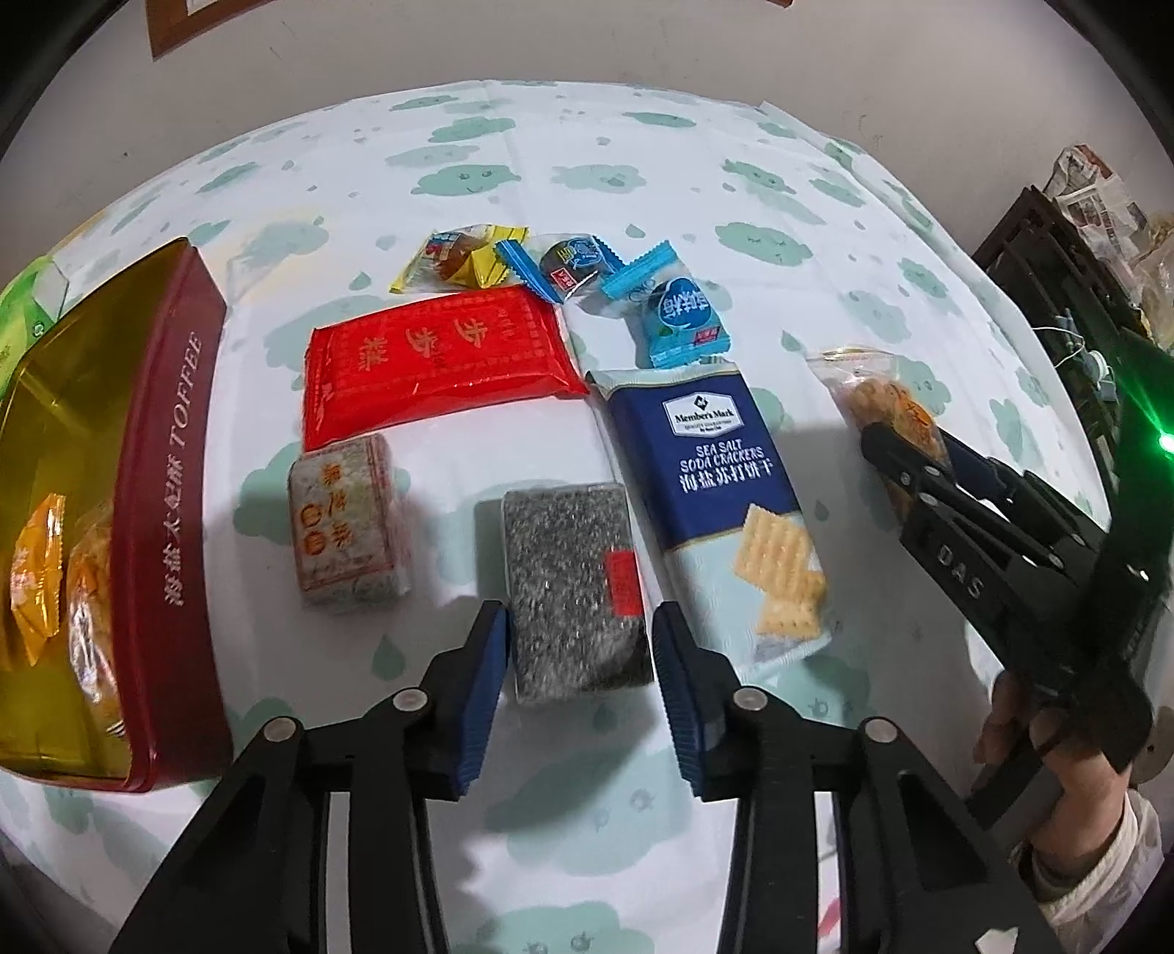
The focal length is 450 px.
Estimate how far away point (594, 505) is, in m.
0.122
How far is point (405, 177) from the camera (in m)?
0.225
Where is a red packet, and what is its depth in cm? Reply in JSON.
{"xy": [470, 349], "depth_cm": 15.8}
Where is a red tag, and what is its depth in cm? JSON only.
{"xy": [617, 561], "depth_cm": 11.6}
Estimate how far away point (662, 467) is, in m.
0.144
